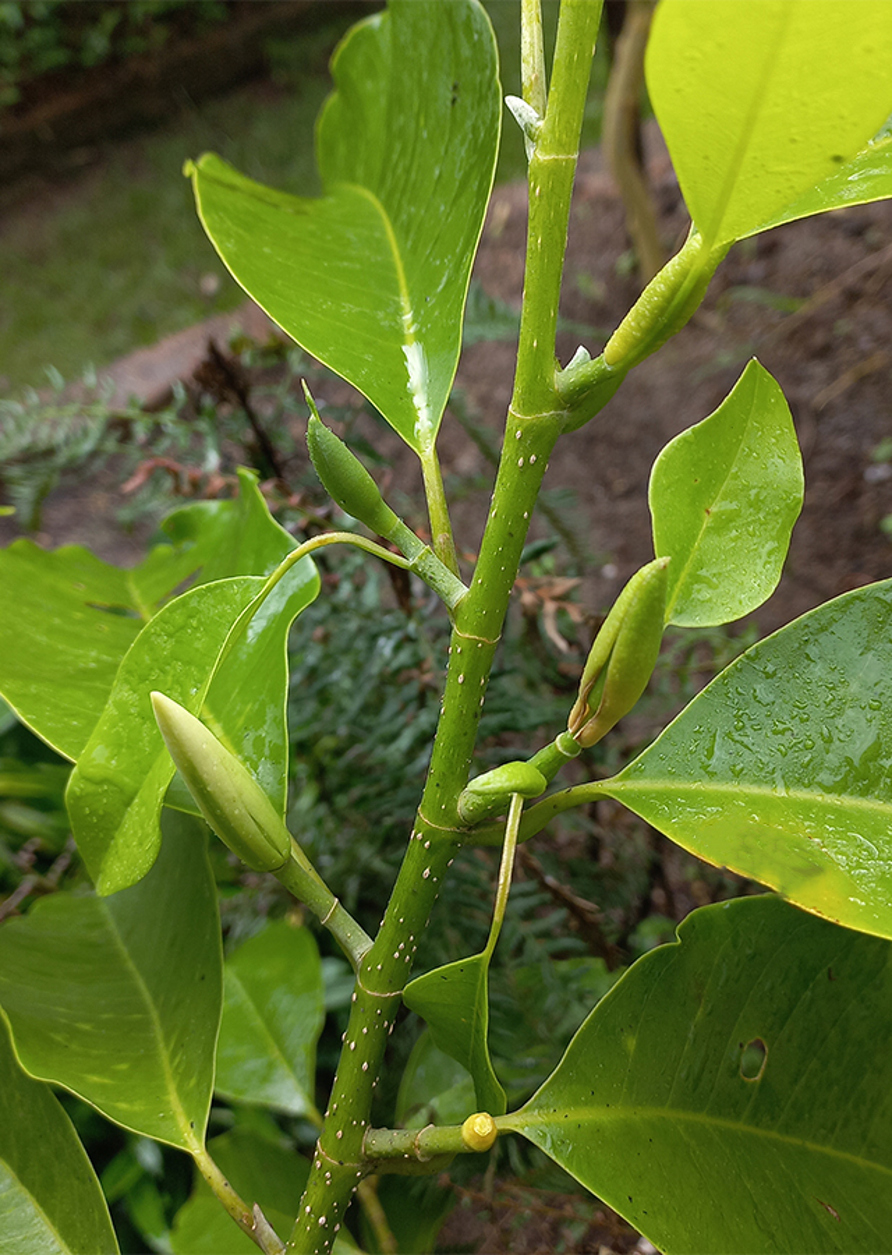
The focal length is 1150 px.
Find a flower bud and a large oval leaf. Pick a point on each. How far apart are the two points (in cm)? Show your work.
Flower bud: pixel (622, 654), depth ≈ 19.6 cm
Large oval leaf: pixel (728, 504), depth ≈ 24.3 cm
Difference across the image ≈ 4.3 cm
Depth difference = 24.3 - 19.6 = 4.7 cm
Distance = √(difference across the image² + depth difference²) = √(4.3² + 4.7²) = 6.4 cm
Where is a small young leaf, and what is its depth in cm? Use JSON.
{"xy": [134, 731], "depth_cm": 22.1}
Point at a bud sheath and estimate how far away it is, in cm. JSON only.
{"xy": [223, 789], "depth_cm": 20.2}
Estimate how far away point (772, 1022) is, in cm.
24.6
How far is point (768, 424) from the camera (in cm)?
24.2
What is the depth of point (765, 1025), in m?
0.245
